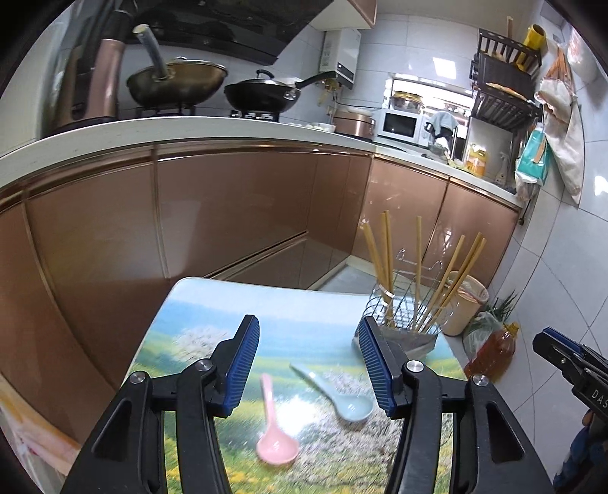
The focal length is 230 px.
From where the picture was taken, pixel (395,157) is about 44.7 inches away.
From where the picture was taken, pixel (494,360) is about 26.5 inches away.
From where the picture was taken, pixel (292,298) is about 19.3 inches away.
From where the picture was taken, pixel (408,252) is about 51.0 inches away.
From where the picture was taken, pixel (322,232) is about 40.6 inches away.
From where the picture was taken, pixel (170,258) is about 17.4 inches away.
